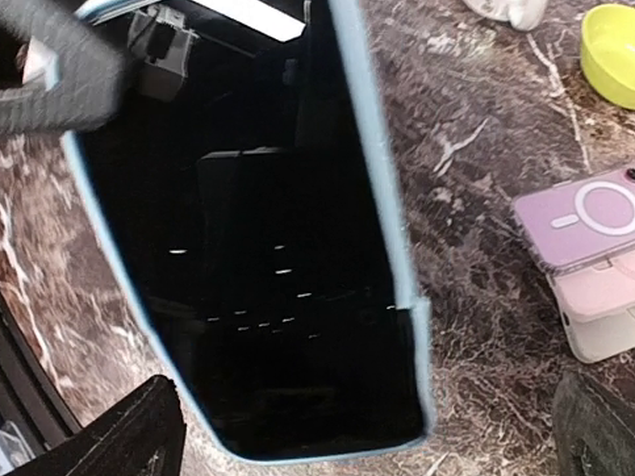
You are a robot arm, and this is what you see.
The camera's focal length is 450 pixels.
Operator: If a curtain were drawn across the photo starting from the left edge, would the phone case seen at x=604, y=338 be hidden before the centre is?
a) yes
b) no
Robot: b) no
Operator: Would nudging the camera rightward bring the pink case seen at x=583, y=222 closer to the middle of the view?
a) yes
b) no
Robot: a) yes
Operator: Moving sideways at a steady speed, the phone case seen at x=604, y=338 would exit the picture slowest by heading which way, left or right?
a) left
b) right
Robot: a) left
